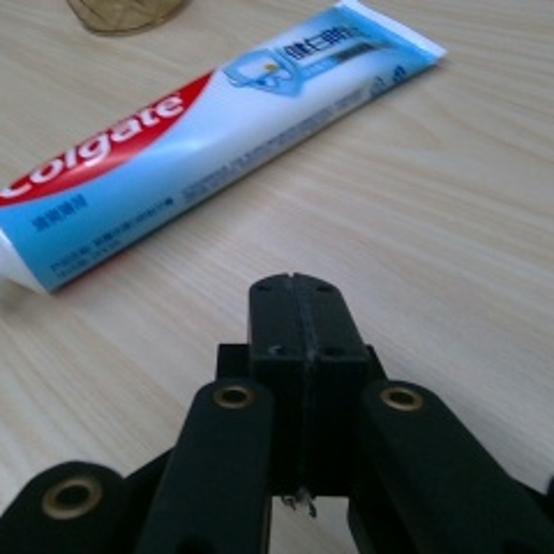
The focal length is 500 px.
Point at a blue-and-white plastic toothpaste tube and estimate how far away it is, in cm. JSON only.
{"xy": [123, 181], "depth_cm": 16.7}
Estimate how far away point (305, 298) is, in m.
0.09
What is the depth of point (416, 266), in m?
0.16
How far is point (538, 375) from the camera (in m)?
0.14
